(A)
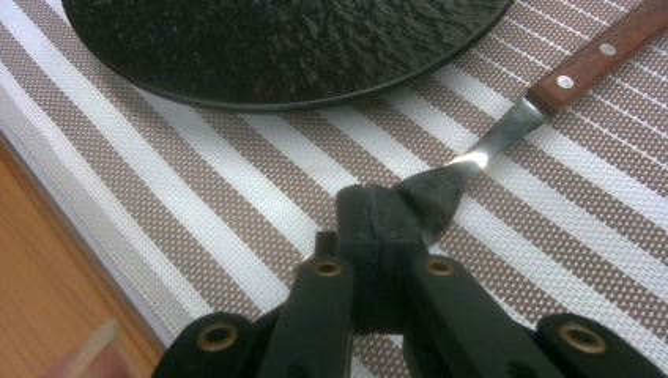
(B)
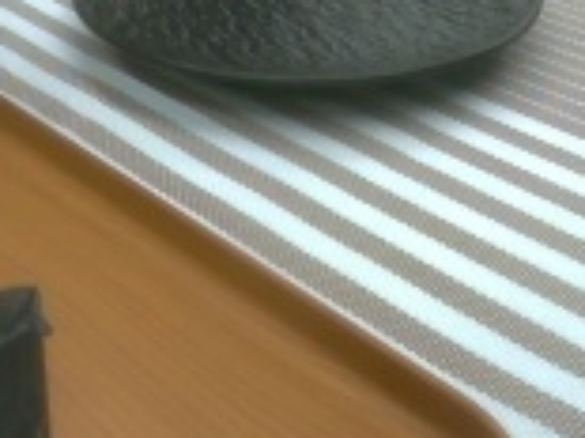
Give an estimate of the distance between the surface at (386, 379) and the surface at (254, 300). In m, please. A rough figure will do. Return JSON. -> {"value_m": 0.05}
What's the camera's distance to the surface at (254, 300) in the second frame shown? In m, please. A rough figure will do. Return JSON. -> {"value_m": 0.23}
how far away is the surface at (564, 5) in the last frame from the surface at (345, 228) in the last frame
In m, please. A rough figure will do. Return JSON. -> {"value_m": 0.22}
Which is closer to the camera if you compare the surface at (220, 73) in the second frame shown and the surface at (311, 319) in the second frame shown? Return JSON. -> {"value": "surface at (311, 319) in the second frame shown"}
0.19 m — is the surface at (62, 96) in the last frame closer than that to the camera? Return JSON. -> {"value": false}
